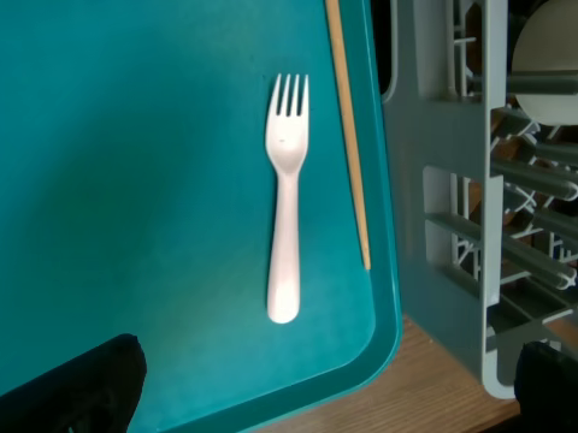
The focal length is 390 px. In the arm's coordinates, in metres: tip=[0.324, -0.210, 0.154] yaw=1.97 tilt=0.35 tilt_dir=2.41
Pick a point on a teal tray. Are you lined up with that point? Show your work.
Teal tray: pixel (108, 173)
Where the gripper would land: (248, 197)
Gap right in the image ≈ -0.074 m
Gap up in the image ≈ 0.019 m
Image right, in the arm's axes = (cos(yaw), sin(yaw)) = (cos(1.97), sin(1.97)) = (-0.389, 0.921)
Image up, in the arm's axes = (-sin(yaw), cos(yaw)) = (-0.921, -0.389)
Move = gap right × image right + gap up × image up = -0.074 × (-0.389, 0.921) + 0.019 × (-0.921, -0.389) = (0.011, -0.076) m
Target = tip + move = (0.324, -0.210) + (0.011, -0.076) = (0.335, -0.286) m
Length of the move = √(0.011² + (-0.076)²) = 0.077 m
Lined up (within 0.02 m)? 0.077 ≥ 0.02, so no
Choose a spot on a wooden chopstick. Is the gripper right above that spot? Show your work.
Wooden chopstick: pixel (360, 226)
Where the gripper would land: (248, 197)
Gap right in the image ≈ 0.074 m
Gap up in the image ≈ -0.026 m
Image right, in the arm's axes = (cos(yaw), sin(yaw)) = (cos(1.97), sin(1.97)) = (-0.389, 0.921)
Image up, in the arm's axes = (-sin(yaw), cos(yaw)) = (-0.921, -0.389)
Move = gap right × image right + gap up × image up = 0.074 × (-0.389, 0.921) + (-0.026) × (-0.921, -0.389) = (-0.005, 0.078) m
Target = tip + move = (0.324, -0.210) + (-0.005, 0.078) = (0.319, -0.132) m
Length of the move = √((-0.005)² + 0.078²) = 0.078 m
Lined up (within 0.02 m)? 0.078 ≥ 0.02, so no
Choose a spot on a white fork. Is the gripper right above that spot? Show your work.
White fork: pixel (288, 124)
Where the gripper would land: (248, 197)
Gap right in the image ≈ 0.024 m
Gap up in the image ≈ 0.043 m
Image right, in the arm's axes = (cos(yaw), sin(yaw)) = (cos(1.97), sin(1.97)) = (-0.389, 0.921)
Image up, in the arm's axes = (-sin(yaw), cos(yaw)) = (-0.921, -0.389)
Move = gap right × image right + gap up × image up = 0.024 × (-0.389, 0.921) + 0.043 × (-0.921, -0.389) = (-0.049, 0.005) m
Target = tip + move = (0.324, -0.210) + (-0.049, 0.005) = (0.275, -0.205) m
Length of the move = √((-0.049)² + 0.005²) = 0.049 m
Lined up (within 0.02 m)? 0.049 ≥ 0.02, so no
